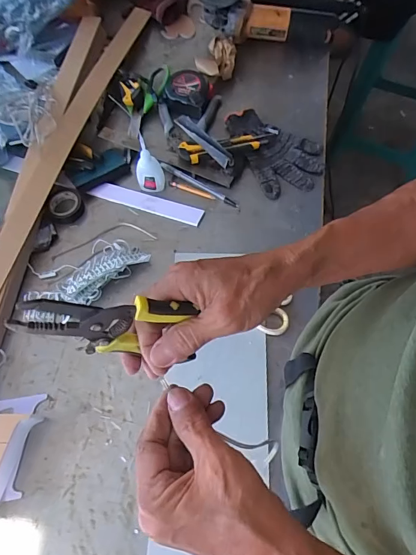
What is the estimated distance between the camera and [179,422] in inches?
10.81

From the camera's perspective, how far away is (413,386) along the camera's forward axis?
0.261 metres

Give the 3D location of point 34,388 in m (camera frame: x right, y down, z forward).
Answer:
(-0.238, 0.152, 0.536)

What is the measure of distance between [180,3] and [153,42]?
0.310 ft

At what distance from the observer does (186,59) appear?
0.811m

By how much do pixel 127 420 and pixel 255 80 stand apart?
2.164ft

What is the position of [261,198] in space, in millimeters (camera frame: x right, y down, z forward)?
(90, -133, 653)

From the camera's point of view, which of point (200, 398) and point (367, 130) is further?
point (367, 130)

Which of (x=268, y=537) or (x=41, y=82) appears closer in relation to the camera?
(x=268, y=537)

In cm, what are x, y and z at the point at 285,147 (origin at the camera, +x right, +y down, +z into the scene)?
(13.7, -23.0, 69.0)

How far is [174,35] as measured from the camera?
0.833 meters

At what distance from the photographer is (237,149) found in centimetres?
66.5

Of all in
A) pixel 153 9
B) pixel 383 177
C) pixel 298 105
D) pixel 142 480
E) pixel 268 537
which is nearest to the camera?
pixel 268 537

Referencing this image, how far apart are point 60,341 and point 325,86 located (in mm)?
676

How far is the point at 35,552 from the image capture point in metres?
0.453

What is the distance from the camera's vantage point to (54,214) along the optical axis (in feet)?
2.083

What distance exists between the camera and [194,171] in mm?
668

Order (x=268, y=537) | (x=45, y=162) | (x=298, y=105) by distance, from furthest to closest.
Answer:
(x=298, y=105)
(x=45, y=162)
(x=268, y=537)

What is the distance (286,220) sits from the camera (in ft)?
2.089

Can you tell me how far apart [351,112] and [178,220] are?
49.69 inches

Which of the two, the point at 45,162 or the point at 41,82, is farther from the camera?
the point at 41,82

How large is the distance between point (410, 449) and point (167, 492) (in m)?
0.160

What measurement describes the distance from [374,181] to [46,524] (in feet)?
5.435
